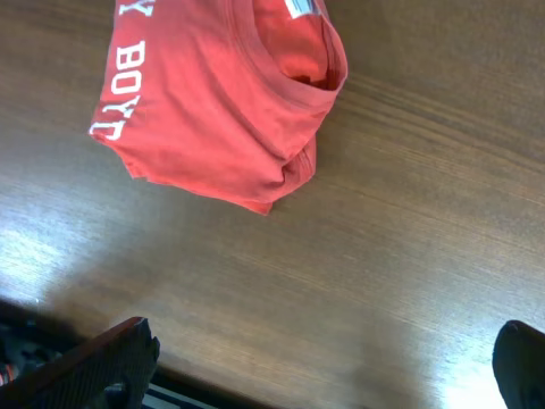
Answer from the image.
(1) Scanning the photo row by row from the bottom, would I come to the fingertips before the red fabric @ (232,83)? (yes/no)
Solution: yes
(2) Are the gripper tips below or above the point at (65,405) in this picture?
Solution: above
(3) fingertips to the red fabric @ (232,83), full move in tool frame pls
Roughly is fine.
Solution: 8 cm left, 4 cm up, 24 cm forward
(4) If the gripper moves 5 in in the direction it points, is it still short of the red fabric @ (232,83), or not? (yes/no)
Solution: yes
